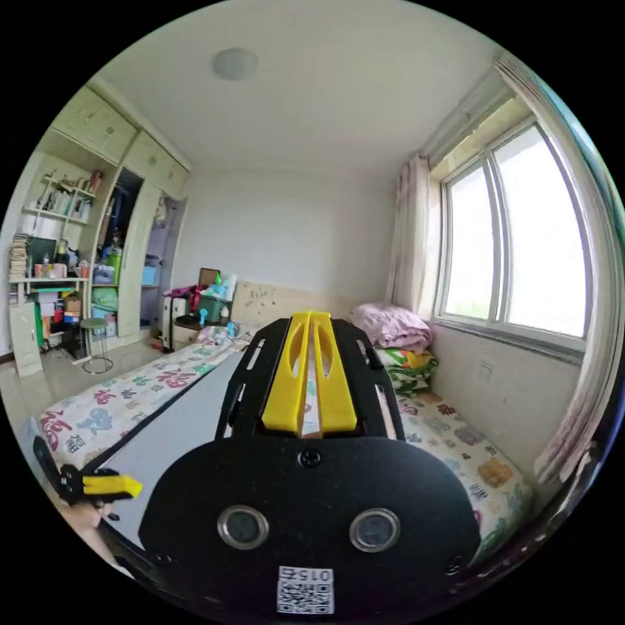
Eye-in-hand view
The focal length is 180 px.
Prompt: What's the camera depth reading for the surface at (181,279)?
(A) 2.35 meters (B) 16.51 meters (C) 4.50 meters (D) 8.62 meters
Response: (A)

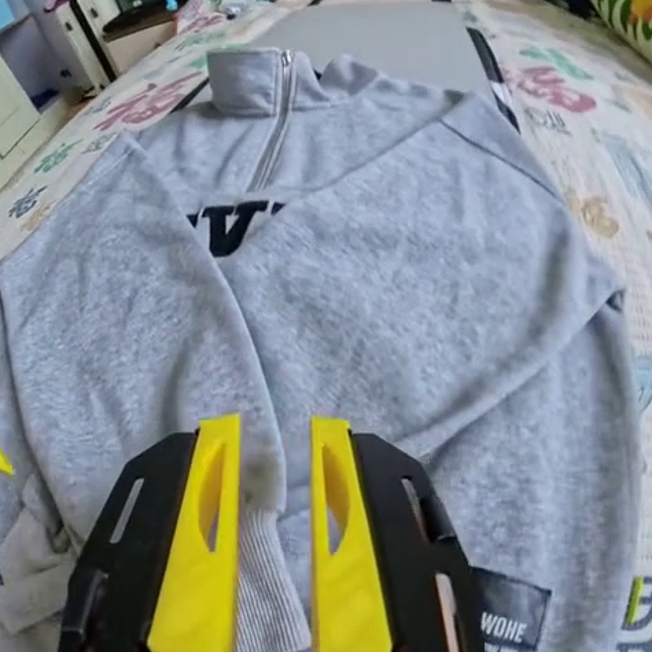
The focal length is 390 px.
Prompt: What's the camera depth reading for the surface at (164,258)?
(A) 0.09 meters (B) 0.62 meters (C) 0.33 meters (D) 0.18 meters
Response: (C)

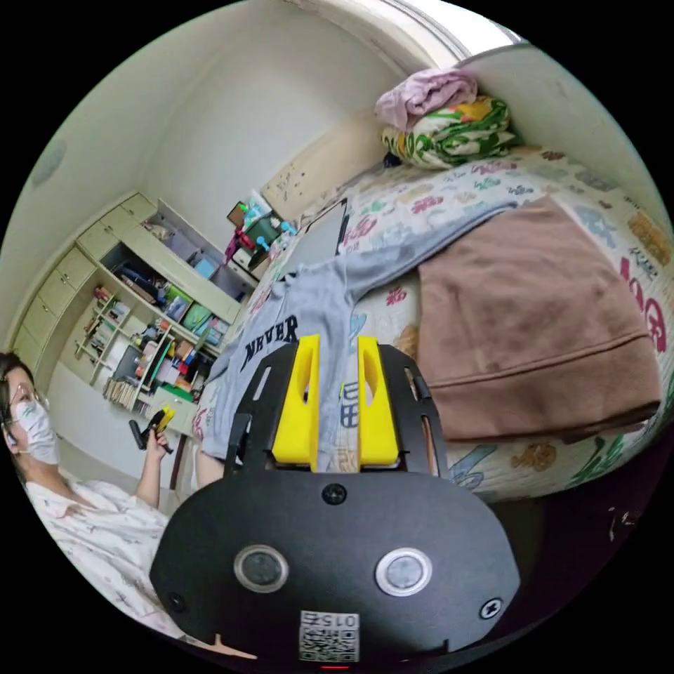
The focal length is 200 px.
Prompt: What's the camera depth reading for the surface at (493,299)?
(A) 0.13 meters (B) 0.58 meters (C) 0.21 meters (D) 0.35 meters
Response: (C)

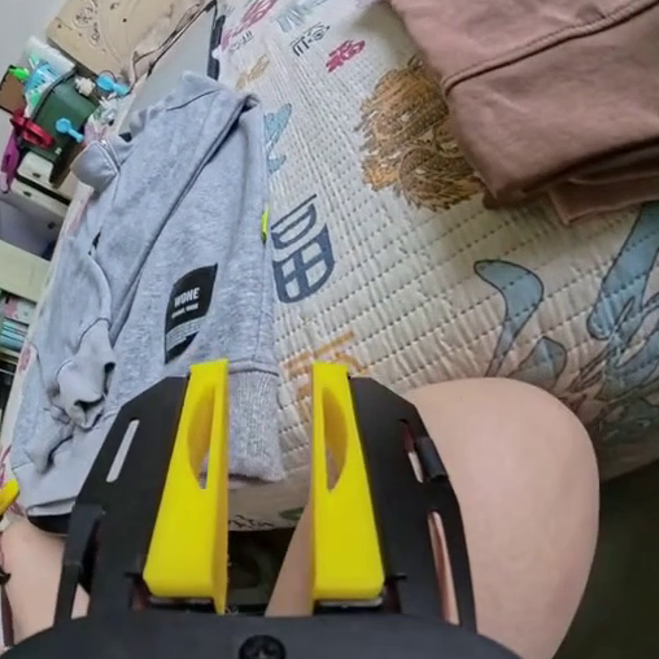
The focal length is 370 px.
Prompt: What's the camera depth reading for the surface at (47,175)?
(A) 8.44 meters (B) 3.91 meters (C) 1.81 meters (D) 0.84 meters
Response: (C)

